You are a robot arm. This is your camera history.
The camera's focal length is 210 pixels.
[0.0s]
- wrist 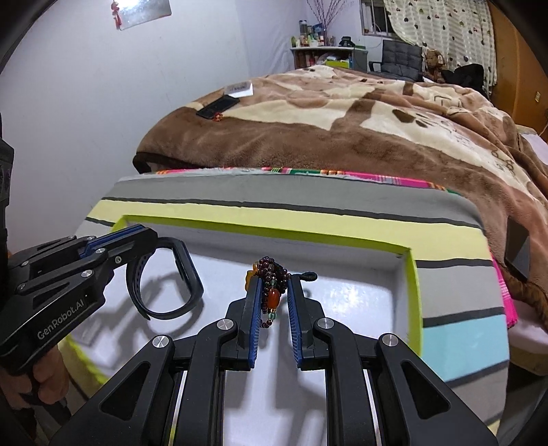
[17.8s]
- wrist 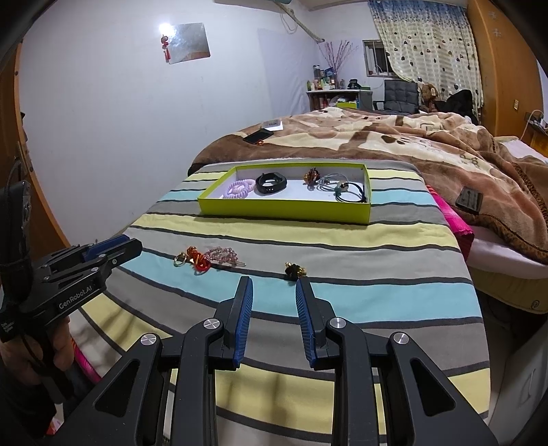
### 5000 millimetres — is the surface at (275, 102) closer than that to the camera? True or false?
true

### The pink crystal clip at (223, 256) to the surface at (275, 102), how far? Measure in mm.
2248 millimetres or so.

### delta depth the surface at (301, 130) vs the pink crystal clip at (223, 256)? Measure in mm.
762 millimetres.

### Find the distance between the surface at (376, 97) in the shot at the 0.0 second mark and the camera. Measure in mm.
Roughly 590 millimetres.

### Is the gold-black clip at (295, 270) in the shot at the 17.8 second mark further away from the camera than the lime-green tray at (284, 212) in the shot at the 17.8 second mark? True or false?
false

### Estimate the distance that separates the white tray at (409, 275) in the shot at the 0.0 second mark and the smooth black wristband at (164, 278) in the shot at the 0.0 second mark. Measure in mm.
They're about 198 millimetres apart.

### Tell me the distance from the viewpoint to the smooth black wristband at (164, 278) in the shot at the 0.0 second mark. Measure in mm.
The camera is 172 millimetres from the smooth black wristband at (164, 278) in the shot at the 0.0 second mark.

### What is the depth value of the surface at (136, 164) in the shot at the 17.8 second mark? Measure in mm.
Close to 1271 millimetres.

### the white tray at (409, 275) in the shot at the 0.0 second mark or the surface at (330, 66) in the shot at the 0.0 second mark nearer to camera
The white tray at (409, 275) in the shot at the 0.0 second mark is the nearer one.

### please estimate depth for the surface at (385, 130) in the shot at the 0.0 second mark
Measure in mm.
The camera is 446 millimetres from the surface at (385, 130) in the shot at the 0.0 second mark.

